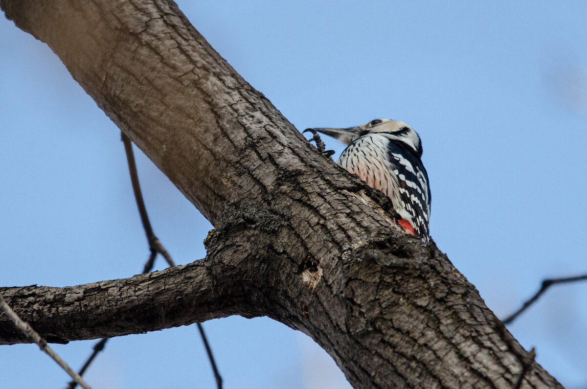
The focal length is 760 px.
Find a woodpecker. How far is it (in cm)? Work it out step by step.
Pixel: (388, 167)
Endpoints: (353, 126), (428, 239)
Size in pixels = √((428 - 353)² + (239 - 126)²) = 136 px
Physical size ≈ 14.0 cm
Depth = focal length · physical size / size in pixels = 760 · 14.0 / 136 = 78.2 cm
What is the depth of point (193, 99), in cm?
50.8
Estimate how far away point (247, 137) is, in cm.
49.4
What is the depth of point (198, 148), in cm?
50.0
